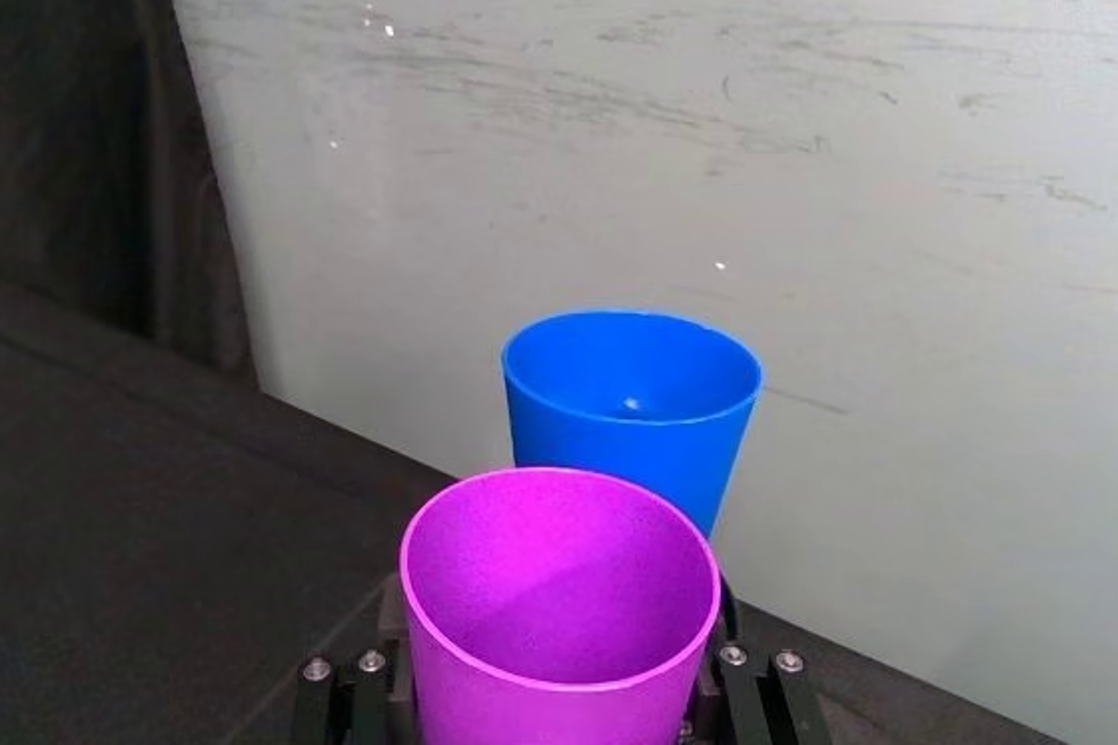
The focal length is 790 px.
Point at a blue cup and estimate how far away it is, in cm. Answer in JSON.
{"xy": [641, 396], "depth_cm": 22.8}
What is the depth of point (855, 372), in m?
0.557
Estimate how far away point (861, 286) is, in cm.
52.9
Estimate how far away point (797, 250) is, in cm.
54.6
